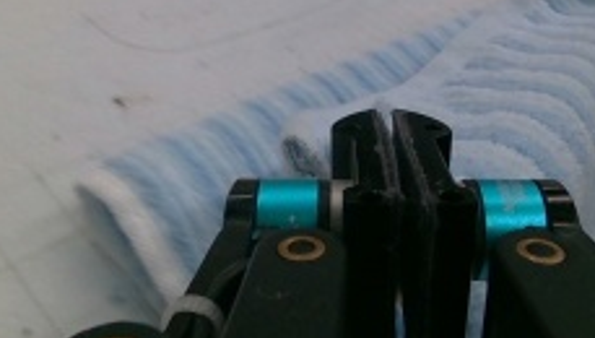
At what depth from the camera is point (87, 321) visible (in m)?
0.15

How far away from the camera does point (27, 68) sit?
0.20 meters

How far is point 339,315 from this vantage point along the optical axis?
0.06m

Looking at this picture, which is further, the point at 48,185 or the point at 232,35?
the point at 232,35

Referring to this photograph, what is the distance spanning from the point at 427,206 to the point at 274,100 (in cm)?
15.3

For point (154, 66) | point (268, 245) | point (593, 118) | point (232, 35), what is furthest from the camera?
point (232, 35)

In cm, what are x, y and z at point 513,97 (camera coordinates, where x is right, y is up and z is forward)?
(7.9, 2.6, 20.0)

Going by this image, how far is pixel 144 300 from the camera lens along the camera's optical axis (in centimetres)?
15.4

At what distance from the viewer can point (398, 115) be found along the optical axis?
117 millimetres

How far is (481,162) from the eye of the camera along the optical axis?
174mm

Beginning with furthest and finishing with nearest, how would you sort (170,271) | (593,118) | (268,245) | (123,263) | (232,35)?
(232,35) > (593,118) > (123,263) > (170,271) > (268,245)

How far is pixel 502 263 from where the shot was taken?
6.9 cm

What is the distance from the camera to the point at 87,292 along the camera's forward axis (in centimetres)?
15.3

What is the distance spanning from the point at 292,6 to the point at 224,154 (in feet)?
0.43

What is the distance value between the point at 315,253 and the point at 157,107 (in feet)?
0.49

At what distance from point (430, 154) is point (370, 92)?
0.533ft

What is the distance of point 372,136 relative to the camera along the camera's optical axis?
10.4 cm

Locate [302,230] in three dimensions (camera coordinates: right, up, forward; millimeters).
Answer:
(1, -8, 76)

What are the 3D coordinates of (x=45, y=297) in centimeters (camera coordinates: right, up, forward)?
(-6.4, -3.3, 15.0)

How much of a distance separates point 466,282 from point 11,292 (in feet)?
0.39

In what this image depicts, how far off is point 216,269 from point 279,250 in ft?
0.04

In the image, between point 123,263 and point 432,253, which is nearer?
point 432,253

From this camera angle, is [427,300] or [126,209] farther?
[126,209]
